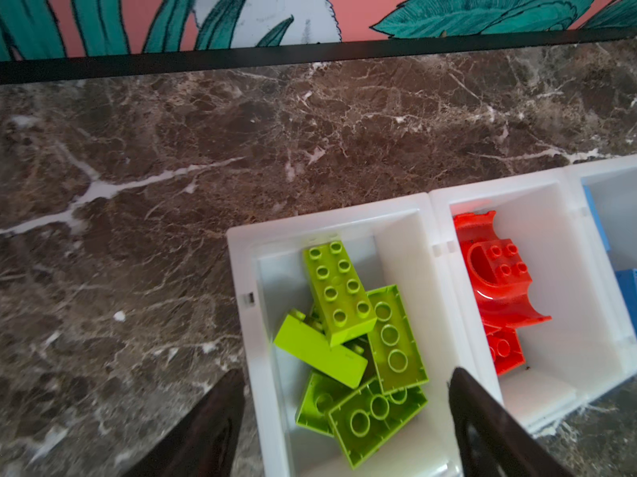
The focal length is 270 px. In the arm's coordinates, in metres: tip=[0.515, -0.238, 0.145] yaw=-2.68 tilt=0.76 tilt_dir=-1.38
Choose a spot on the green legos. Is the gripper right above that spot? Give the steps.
Green legos: at (342, 305)
Where the gripper would land: (308, 348)
Offset right in the image ≈ 0.021 m
Offset up in the image ≈ 0.026 m
Image right, in the arm's axes = (cos(yaw), sin(yaw)) = (cos(-2.68), sin(-2.68)) = (-0.895, -0.445)
Image up, in the arm's axes = (-sin(yaw), cos(yaw)) = (0.445, -0.895)
Move = offset right × image right + offset up × image up = 0.021 × (-0.895, -0.445) + 0.026 × (0.445, -0.895) = (-0.007, -0.033) m
Goal = tip + move = (0.515, -0.238) + (-0.007, -0.033) = (0.508, -0.271) m
Distance to move = √((-0.007)² + (-0.033)²) = 0.034 m
Lined up (within 0.02 m)? 0.034 ≥ 0.02, so no
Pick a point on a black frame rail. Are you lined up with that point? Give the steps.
Black frame rail: at (301, 58)
Where the gripper would land: (308, 348)
Offset right in the image ≈ -0.009 m
Offset up in the image ≈ 0.252 m
Image right, in the arm's axes = (cos(yaw), sin(yaw)) = (cos(-2.68), sin(-2.68)) = (-0.895, -0.445)
Image up, in the arm's axes = (-sin(yaw), cos(yaw)) = (0.445, -0.895)
Move = offset right × image right + offset up × image up = -0.009 × (-0.895, -0.445) + 0.252 × (0.445, -0.895) = (0.120, -0.222) m
Goal = tip + move = (0.515, -0.238) + (0.120, -0.222) = (0.635, -0.460) m
Distance to move = √(0.120² + (-0.222)²) = 0.252 m
Lined up (within 0.02 m)? 0.252 ≥ 0.02, so no
